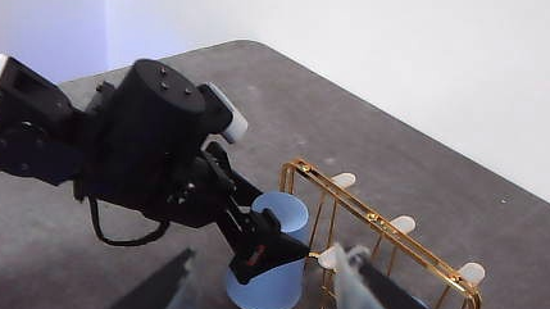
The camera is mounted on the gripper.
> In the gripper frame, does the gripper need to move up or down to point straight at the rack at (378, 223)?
Down
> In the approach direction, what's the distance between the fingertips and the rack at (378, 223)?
About 36.7 cm
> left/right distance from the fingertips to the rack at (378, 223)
Right: 9.3 cm
